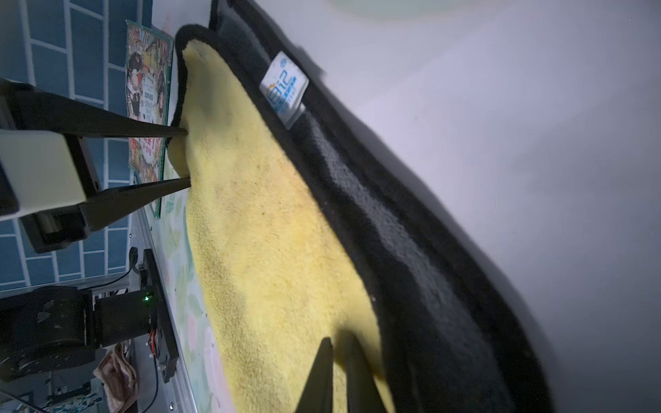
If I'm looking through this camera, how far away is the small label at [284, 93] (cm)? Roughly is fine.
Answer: 11 centimetres
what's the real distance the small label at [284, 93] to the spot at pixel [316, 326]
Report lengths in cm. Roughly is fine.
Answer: 10 centimetres
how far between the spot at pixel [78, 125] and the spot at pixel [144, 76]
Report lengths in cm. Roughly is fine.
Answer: 29 centimetres
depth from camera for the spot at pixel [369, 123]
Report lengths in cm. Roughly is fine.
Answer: 9 centimetres
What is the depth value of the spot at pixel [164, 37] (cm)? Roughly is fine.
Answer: 28 centimetres
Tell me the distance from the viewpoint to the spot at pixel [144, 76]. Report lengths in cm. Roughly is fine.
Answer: 35 centimetres
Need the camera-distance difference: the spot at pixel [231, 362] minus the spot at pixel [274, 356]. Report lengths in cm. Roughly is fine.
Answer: 3 centimetres
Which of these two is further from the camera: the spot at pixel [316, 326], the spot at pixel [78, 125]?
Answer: the spot at pixel [78, 125]
